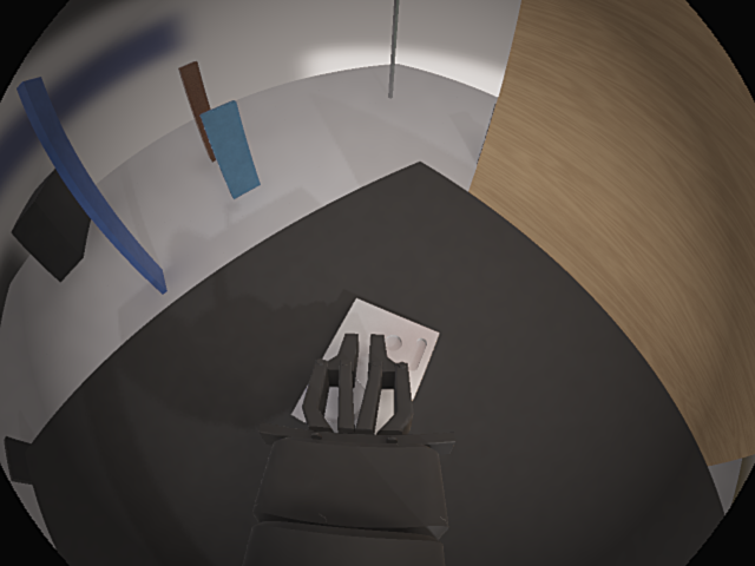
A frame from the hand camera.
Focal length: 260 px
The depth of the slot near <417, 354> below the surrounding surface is 0.5 centimeters.
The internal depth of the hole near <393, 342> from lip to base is 0.5 centimeters.
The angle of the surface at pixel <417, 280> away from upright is 90 degrees.
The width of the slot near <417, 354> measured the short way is 0.9 centimeters.
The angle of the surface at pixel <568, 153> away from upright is 0 degrees.
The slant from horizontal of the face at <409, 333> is 0 degrees.
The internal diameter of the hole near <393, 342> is 1.4 centimeters.
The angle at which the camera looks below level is 58 degrees.
